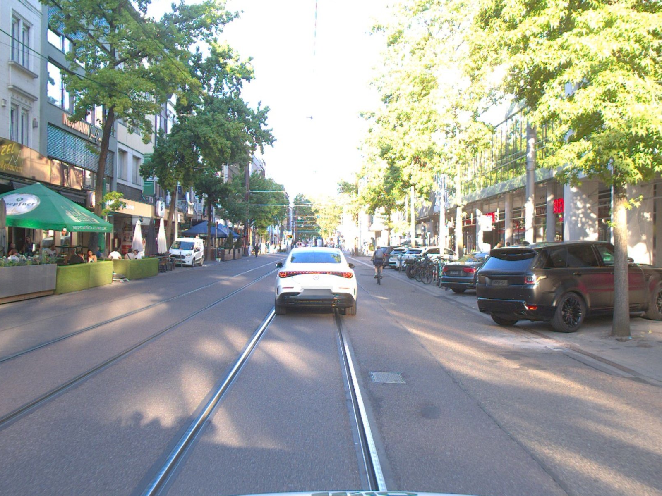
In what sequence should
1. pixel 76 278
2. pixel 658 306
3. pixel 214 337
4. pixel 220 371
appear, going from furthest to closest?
pixel 76 278
pixel 658 306
pixel 214 337
pixel 220 371

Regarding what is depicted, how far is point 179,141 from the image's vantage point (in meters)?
38.7

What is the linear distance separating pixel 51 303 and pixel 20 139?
1496 centimetres

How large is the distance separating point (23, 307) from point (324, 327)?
8.53m

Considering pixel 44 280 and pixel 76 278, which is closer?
pixel 44 280

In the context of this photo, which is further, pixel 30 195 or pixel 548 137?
pixel 30 195

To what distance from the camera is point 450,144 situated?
26.2 m

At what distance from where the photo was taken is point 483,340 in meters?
11.6

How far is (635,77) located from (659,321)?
5.05 m

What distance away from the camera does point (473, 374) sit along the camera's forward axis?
331 inches

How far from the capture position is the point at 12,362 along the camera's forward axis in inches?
344

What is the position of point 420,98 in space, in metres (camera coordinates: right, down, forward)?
(3.68, -5.88, 27.45)

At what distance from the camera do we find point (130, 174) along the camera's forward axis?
156 feet

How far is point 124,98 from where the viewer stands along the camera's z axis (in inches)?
981

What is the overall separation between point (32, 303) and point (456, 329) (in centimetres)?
1171

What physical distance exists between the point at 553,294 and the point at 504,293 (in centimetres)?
96

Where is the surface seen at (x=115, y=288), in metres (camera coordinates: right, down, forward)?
(-7.74, 1.38, 23.93)

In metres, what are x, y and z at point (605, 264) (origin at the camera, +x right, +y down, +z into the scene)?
(5.66, 0.32, 13.80)

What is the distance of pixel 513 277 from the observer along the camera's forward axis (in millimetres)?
13349

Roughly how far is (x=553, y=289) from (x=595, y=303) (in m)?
1.23

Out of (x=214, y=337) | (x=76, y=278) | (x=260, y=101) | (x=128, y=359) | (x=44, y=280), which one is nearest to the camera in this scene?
(x=128, y=359)

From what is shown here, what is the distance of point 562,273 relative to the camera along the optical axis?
13261mm

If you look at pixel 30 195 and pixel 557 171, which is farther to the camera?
pixel 30 195
